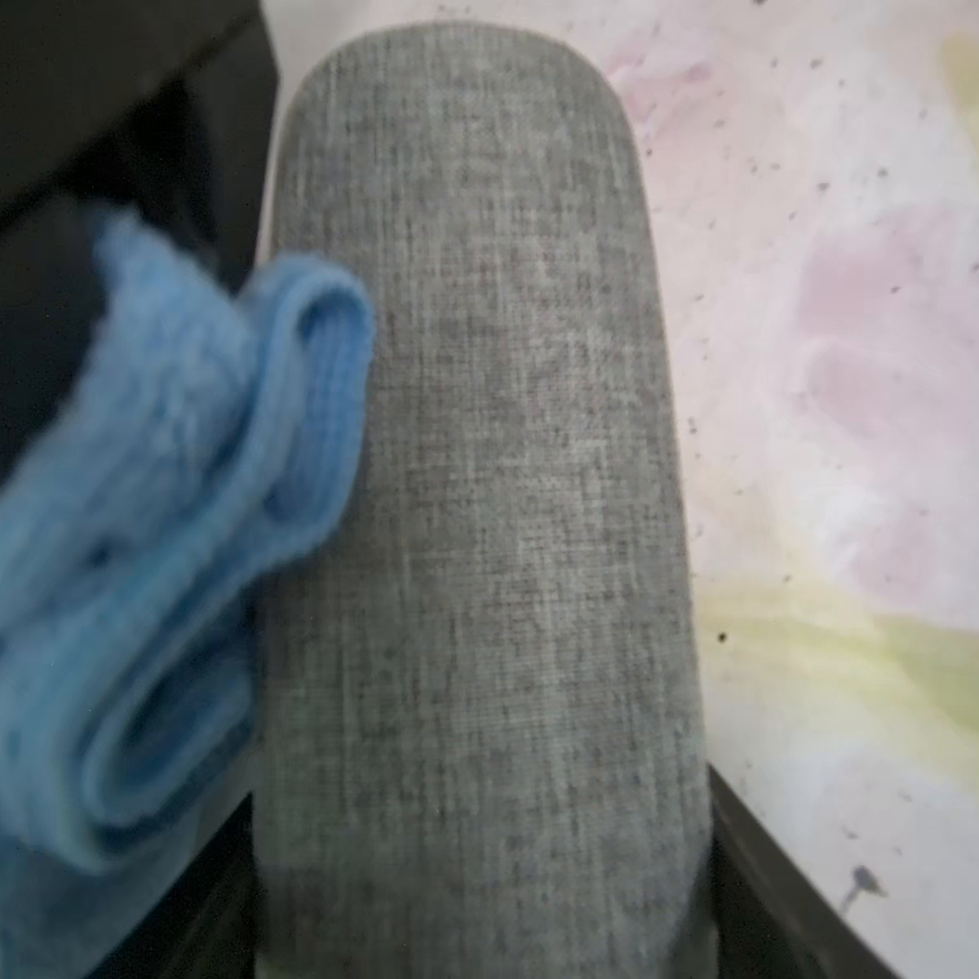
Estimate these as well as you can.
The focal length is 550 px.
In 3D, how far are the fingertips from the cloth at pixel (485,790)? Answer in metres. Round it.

0.04

